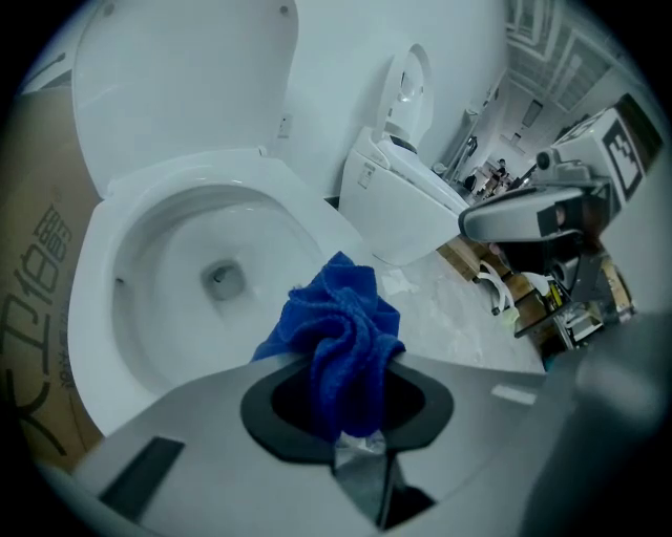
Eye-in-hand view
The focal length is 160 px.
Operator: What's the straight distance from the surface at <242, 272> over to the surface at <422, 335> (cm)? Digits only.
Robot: 73.2
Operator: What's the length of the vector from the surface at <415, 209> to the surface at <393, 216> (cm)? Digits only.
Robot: 10.2
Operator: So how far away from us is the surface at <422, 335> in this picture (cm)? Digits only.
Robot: 63.1
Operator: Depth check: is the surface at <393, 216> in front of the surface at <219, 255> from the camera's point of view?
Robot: no
